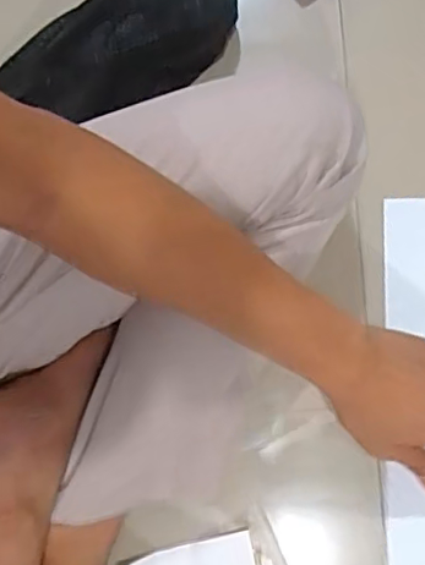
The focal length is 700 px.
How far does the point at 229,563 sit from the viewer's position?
1.797 feet

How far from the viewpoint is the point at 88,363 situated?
19.74 inches

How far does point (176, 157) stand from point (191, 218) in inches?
2.62

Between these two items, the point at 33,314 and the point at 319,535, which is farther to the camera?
the point at 319,535

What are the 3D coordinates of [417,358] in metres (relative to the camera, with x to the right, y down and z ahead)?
(0.149, 0.053, 0.514)

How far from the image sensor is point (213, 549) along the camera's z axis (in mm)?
549

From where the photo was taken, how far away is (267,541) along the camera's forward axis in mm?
548

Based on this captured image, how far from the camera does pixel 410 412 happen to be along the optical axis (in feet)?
1.597

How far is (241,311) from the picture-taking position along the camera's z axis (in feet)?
1.411

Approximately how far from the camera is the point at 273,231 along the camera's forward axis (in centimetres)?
48.5

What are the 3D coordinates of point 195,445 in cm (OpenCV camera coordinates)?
(-1.2, 11.6, 53.3)

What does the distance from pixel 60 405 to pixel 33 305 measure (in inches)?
2.85

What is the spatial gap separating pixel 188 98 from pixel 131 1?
14.6 centimetres

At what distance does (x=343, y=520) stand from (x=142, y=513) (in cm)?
15.1

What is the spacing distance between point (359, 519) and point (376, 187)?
0.876ft

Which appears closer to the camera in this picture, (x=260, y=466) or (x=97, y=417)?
(x=97, y=417)

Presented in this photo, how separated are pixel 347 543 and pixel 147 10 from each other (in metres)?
0.459

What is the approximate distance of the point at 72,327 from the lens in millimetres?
496

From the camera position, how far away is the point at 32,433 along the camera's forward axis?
1.565 ft

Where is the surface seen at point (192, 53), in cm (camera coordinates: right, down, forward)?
(-1.8, -20.6, 59.9)
